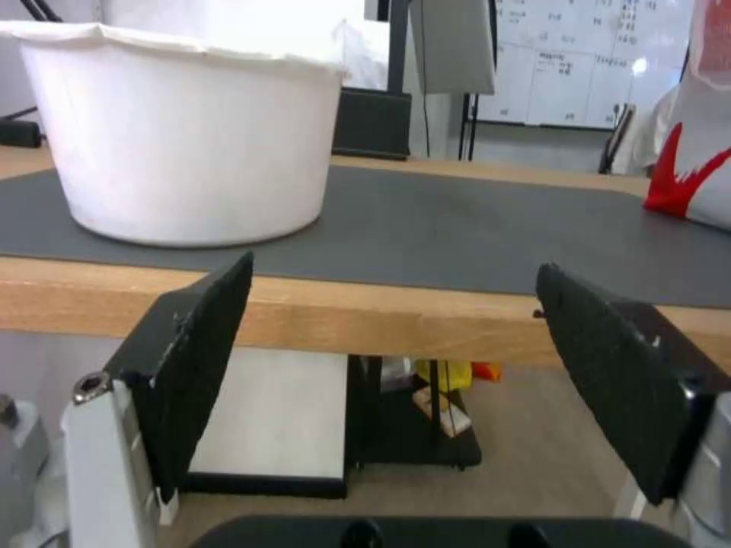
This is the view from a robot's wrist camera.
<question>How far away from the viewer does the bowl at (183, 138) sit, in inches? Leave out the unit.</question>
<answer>8.4</answer>
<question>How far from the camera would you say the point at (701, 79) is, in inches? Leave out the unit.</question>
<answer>14.9</answer>
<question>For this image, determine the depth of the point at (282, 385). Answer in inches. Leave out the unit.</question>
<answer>39.4</answer>
